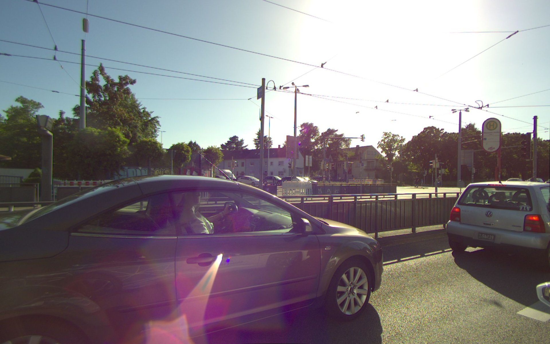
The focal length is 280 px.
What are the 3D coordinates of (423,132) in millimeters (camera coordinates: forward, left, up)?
(66663, -34704, 9424)

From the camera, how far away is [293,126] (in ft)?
114

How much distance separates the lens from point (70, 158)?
1934 centimetres

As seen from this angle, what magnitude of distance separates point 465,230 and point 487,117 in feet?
22.6

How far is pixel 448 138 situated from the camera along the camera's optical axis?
6256 cm

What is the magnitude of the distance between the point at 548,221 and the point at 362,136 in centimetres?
3364

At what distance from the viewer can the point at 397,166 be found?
61.0m

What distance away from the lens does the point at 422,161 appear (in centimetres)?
6900

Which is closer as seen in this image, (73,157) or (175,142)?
(73,157)

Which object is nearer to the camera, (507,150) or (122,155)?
(122,155)

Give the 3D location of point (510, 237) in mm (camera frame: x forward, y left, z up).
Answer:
(4755, -3940, -1032)

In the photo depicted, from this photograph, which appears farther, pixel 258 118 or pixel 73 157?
pixel 73 157

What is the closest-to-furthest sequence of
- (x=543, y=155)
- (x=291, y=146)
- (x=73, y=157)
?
(x=73, y=157) → (x=291, y=146) → (x=543, y=155)

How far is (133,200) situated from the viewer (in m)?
2.12

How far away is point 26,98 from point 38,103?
4.15 feet

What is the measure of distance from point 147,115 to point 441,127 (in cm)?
7390

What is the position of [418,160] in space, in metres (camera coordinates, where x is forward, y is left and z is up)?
(77.76, -38.97, 3.51)

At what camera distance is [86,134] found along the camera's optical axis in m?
19.6

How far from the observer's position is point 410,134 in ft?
228

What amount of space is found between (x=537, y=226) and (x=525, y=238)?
0.28m

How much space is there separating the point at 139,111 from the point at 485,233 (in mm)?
49852

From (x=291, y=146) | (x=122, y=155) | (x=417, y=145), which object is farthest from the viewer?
(x=417, y=145)

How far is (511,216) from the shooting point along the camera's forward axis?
4.86 metres
